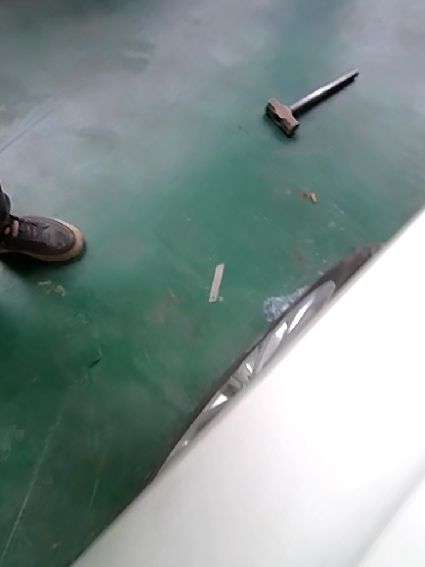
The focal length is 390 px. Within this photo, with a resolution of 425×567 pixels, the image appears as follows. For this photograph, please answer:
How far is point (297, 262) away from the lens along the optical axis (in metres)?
1.023

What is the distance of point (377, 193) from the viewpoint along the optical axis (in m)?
1.105

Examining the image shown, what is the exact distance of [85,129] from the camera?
1.082 metres

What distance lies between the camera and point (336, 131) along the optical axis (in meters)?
1.155

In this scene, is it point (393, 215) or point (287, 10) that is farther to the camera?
point (287, 10)

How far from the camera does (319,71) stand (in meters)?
1.176

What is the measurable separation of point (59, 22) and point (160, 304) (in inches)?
37.94

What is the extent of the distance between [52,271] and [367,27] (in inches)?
49.46

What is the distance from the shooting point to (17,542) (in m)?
0.808

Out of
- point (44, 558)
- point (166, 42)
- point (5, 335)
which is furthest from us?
point (166, 42)

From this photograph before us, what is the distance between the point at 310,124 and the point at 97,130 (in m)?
0.612

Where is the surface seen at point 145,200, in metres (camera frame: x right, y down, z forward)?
(-0.180, -0.223, 1.050)

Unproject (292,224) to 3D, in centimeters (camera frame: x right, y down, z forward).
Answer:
(21.7, -16.1, 105.3)

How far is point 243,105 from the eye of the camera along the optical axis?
113.1 centimetres

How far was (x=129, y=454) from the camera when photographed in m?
0.857

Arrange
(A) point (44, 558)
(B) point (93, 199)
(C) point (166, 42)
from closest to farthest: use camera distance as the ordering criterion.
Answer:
(A) point (44, 558) < (B) point (93, 199) < (C) point (166, 42)

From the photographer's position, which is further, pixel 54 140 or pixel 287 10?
pixel 287 10

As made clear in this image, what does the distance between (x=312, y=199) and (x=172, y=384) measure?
62.8cm

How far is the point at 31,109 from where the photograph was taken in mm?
1064

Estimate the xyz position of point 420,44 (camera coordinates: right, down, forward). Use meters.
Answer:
(0.684, -0.785, 1.265)

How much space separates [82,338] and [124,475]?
0.321 m

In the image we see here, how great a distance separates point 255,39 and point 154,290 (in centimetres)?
84.6

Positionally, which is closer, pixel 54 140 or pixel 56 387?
pixel 56 387
